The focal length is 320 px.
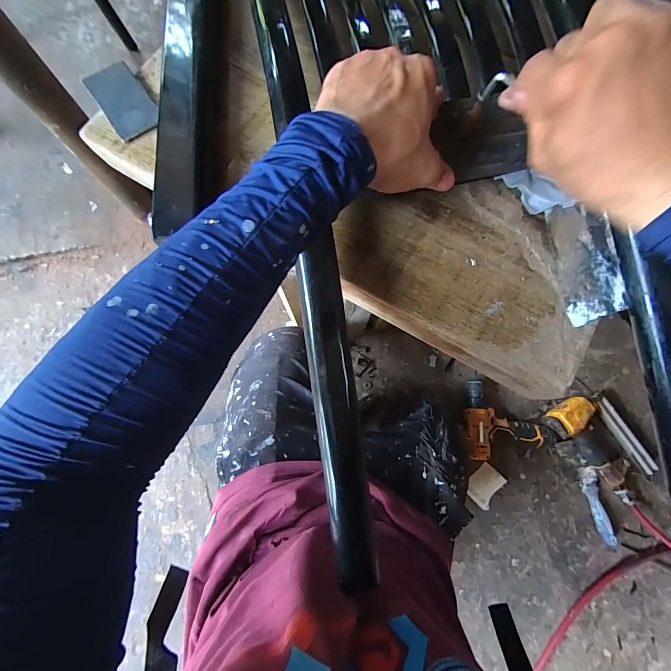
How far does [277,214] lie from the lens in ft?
0.574

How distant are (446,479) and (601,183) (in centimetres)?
47.7

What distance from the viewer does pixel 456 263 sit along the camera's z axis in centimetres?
33.7

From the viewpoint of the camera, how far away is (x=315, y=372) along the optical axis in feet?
0.948

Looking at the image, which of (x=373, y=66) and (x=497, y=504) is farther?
(x=497, y=504)

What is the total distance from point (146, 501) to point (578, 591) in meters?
0.988

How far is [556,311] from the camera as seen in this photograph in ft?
1.065

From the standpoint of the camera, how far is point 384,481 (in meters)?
0.511

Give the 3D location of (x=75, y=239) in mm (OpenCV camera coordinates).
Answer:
(-716, -265, 880)

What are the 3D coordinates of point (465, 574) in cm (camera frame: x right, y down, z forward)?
(28.8, 52.9, 70.7)

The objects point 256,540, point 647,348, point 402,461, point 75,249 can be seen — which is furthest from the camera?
point 75,249

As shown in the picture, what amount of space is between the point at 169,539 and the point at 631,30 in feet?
3.270

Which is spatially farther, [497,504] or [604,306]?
[497,504]

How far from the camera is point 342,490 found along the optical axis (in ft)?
0.931

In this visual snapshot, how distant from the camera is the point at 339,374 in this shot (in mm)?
293

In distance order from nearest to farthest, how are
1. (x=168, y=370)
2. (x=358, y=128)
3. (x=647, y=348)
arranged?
(x=168, y=370)
(x=358, y=128)
(x=647, y=348)

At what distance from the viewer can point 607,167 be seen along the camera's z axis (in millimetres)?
196

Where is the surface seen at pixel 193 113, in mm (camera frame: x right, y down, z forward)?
(-154, -240, 345)

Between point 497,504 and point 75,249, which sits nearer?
point 497,504

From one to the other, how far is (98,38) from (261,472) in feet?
4.755

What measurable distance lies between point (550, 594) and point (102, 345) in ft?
3.211

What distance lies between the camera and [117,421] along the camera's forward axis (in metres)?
0.144

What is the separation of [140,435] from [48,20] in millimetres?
1651
